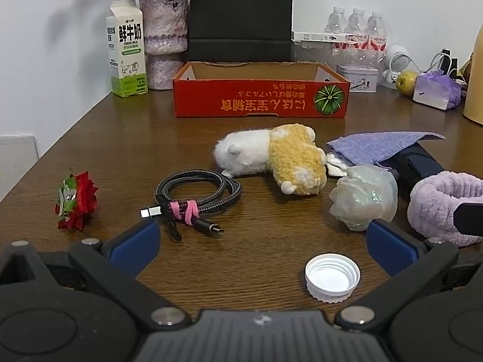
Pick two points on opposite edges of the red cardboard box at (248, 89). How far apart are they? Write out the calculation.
Actual size: about 32.3 cm
Edges: (173, 89), (348, 90)
Apparent size = sqrt((348 - 173)^2 + (90 - 89)^2) = 175 px
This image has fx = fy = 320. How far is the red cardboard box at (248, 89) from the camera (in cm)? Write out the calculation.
Distance = focal length * actual size / apparent size = 320 * 32.3 / 175 = 59.1 cm
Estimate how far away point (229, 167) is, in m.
0.372
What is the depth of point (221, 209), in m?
0.306
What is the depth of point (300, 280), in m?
0.235
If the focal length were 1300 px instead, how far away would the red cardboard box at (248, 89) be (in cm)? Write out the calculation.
Distance = focal length * actual size / apparent size = 1300 * 32.3 / 175 = 239.9 cm
